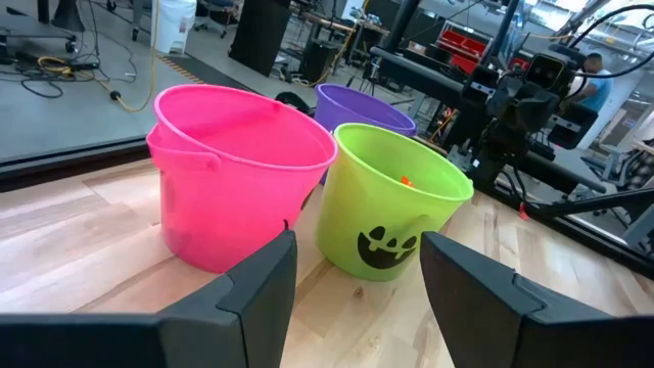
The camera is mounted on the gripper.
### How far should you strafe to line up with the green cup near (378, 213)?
Maybe 1.2 inches to the right.

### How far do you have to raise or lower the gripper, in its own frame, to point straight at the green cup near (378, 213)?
Go 2.4 inches down.

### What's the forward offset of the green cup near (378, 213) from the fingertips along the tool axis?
Roughly 6.3 inches.

